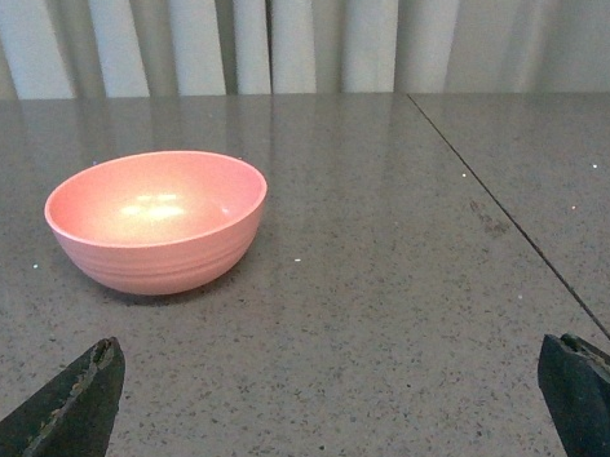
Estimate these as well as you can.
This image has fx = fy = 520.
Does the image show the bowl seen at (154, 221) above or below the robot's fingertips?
above
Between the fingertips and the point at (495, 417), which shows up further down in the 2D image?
the point at (495, 417)
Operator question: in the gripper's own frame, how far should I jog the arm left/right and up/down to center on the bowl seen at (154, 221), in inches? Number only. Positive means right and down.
-3.9, 4.6
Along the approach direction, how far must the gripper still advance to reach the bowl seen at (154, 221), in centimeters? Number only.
26.3
